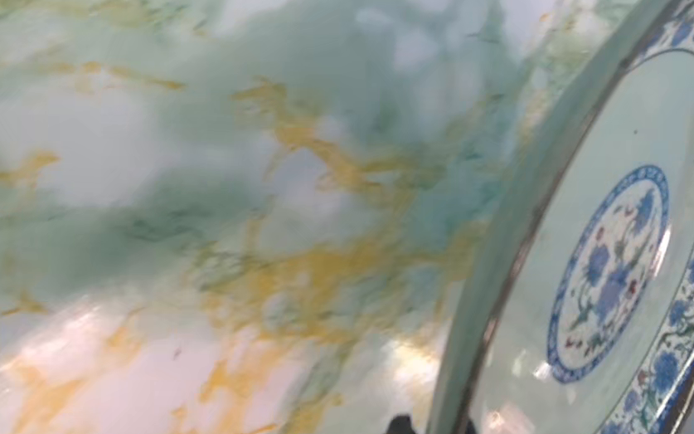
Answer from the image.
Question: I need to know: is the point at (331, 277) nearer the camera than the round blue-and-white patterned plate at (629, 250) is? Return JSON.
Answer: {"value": false}

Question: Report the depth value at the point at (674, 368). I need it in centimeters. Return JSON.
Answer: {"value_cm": 17.7}

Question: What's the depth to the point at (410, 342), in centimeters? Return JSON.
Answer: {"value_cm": 19.2}

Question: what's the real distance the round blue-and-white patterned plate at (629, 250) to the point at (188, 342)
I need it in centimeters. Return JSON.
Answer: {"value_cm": 11.4}

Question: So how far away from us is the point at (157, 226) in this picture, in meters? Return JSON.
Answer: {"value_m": 0.135}

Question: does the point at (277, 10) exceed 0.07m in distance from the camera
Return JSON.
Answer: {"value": true}

